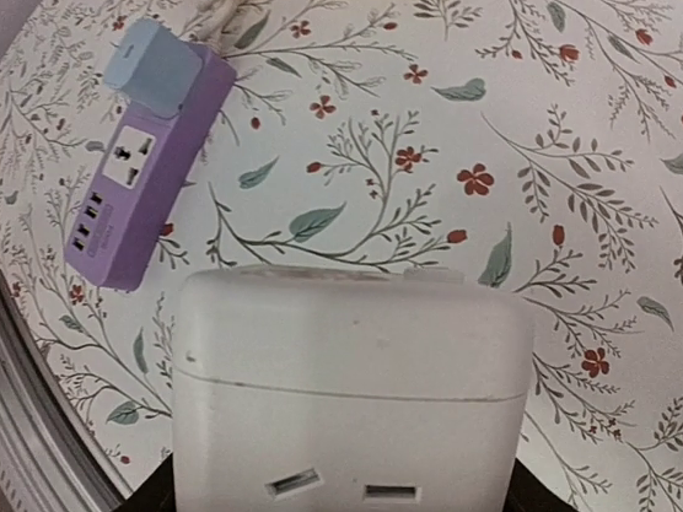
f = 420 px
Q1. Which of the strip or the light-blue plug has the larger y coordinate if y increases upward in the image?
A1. the light-blue plug

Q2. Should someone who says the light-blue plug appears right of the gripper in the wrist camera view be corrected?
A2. yes

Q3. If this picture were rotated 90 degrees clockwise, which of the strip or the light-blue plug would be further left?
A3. the strip

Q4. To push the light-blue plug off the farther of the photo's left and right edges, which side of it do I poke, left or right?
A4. left

